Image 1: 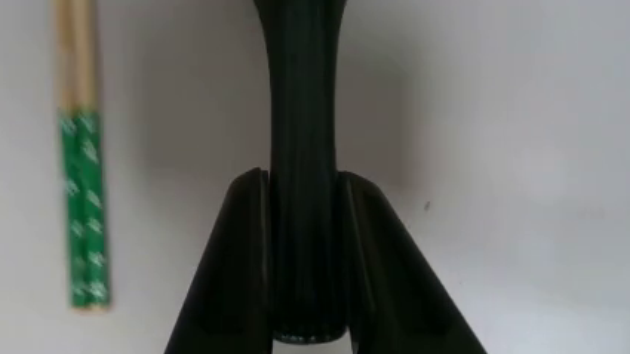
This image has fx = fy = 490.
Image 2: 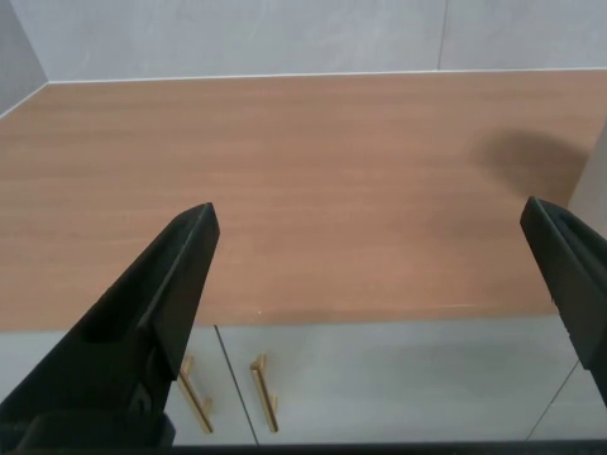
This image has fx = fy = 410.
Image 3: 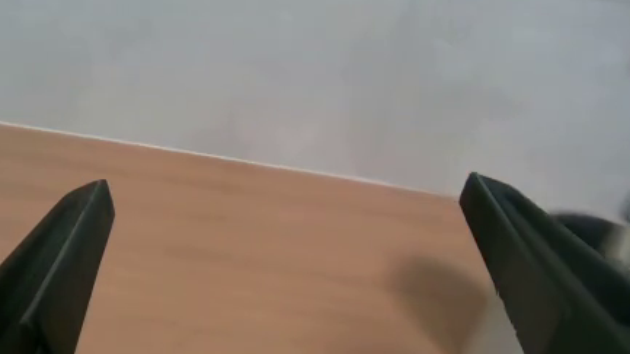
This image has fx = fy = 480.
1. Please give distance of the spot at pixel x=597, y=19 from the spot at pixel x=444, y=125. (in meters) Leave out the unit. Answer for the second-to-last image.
0.44
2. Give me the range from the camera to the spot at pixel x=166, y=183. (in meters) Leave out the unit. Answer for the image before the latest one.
0.55
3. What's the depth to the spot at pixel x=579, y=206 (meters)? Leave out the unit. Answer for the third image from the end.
0.18
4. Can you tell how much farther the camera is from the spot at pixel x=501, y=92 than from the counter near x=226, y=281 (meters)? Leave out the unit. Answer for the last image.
0.33
